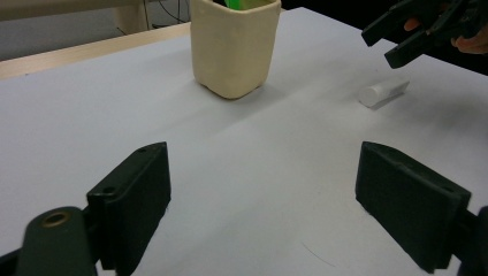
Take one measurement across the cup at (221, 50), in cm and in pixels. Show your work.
True size ≈ 9.8 cm
Edge pixels: (191, 50), (272, 50)
Size in pixels = 272 - 191 = 81 px
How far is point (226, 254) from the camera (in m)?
0.183
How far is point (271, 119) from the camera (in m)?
0.304
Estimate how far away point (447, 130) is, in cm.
32.5
